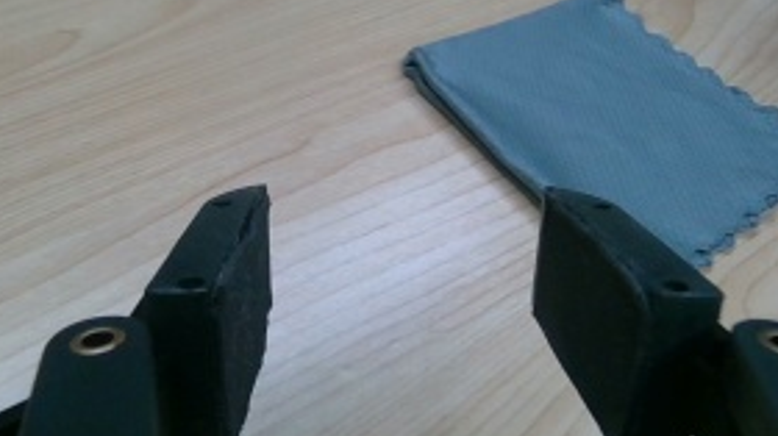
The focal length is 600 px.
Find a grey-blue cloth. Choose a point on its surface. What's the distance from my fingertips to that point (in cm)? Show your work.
Where the fingertips would meet: at (402, 234), depth: about 11.2 cm
Grey-blue cloth: at (590, 109), depth: about 23.5 cm
Ahead = object depth - fingertip depth = 23.5 - 11.2 = 12.3 cm
Right of the fingertips: about 8.6 cm
Down from the fingertips: about -4.2 cm
Distance = sqrt(ahead^2 + right^2 + down^2) = sqrt(12.3^2 + 8.6^2 + (-4.2)^2) = 15.6 cm
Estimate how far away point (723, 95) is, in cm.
24.9
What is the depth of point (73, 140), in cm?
19.9
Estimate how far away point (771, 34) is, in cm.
28.7
